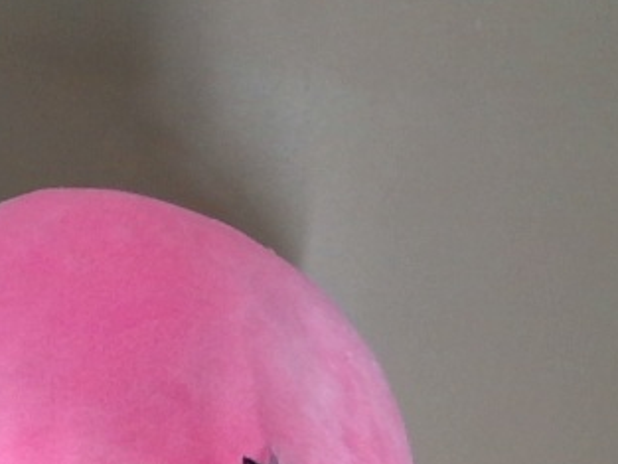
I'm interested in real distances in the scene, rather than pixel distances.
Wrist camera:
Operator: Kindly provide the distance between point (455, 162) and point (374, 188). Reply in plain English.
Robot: In the real scene, point (455, 162) and point (374, 188) are separated by 45 mm, point to point.
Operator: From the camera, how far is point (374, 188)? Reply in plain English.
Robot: From the viewpoint of this photo, point (374, 188) is 424 mm away.
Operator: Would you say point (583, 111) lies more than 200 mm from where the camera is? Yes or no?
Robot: Yes.
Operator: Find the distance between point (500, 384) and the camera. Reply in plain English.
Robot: From the lens, point (500, 384) is about 456 mm away.
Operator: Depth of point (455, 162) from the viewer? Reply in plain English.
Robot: The depth of point (455, 162) is 430 mm.
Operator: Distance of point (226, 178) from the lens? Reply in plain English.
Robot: Relative to the camera, point (226, 178) sits at a depth of 408 mm.
